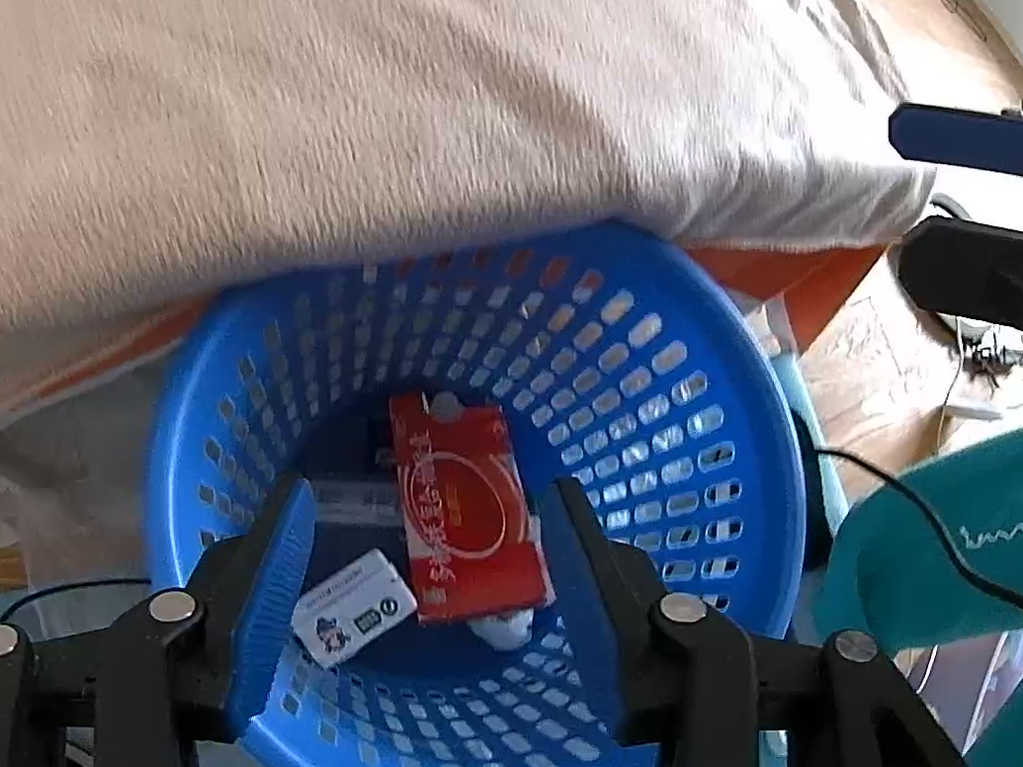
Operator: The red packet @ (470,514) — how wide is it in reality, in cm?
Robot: 7.6 cm
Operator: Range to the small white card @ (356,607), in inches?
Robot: 12.1 in
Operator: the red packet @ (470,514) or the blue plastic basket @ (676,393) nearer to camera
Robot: The blue plastic basket
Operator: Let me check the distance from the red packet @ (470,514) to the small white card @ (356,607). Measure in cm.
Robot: 9.1 cm
